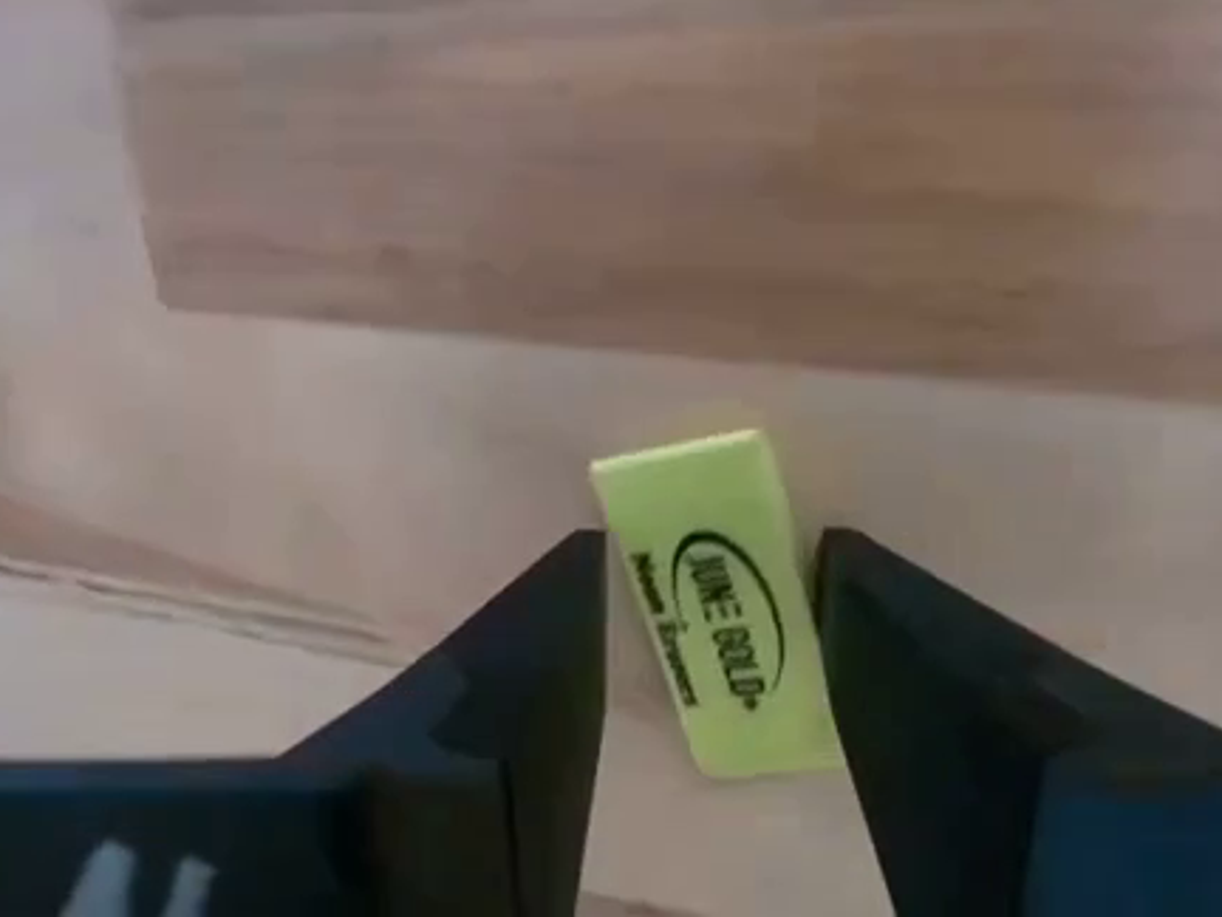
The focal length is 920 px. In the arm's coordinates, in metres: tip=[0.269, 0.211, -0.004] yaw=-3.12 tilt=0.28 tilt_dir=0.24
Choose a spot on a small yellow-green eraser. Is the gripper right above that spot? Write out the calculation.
Small yellow-green eraser: pixel (702, 592)
Going straight down, the gripper lands at: (727, 564)
Error right in the image ≈ -0.003 m
Error up in the image ≈ -0.005 m
Image right, in the arm's axes = (cos(yaw), sin(yaw)) = (cos(-3.12), sin(-3.12)) = (-1.000, -0.022)
Image up, in the arm's axes = (-sin(yaw), cos(yaw)) = (0.022, -1.000)
Move = error right * image right + error up * image up = -0.003 * (-1.000, -0.022) + (-0.005) * (0.022, -1.000) = (0.003, 0.005) m
New position = tip + move = (0.269, 0.211) + (0.003, 0.005) = (0.272, 0.216) m
Distance to move = sqrt(0.003^2 + 0.005^2) = 0.006 m
Lined up (within 0.02 m)? 0.006 < 0.02, so yes
